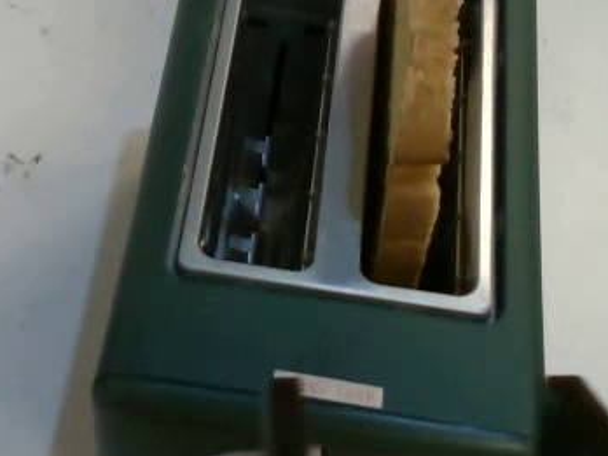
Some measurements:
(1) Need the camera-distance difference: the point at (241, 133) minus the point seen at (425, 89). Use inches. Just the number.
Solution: 5.8
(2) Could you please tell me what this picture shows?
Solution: The picture shows a dark green two-slot toaster on a white surface, with what looks like bread in the right slot and the left slot empty.
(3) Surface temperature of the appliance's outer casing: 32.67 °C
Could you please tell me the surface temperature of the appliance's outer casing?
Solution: The surface temperature of the outer casing is 32.67 °C.
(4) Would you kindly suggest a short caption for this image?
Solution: Green toaster with one slot filled
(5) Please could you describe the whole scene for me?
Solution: A dark green toaster with a silver metal top panel is seen from above on a white surface with a few dark marks. Its right slot holds a golden-brown item that looks like bread, while its left slot is empty. There is a small pale label on the toaster, and blurry dark shapes, probably parts of the gripper, appear at the bottom edge.
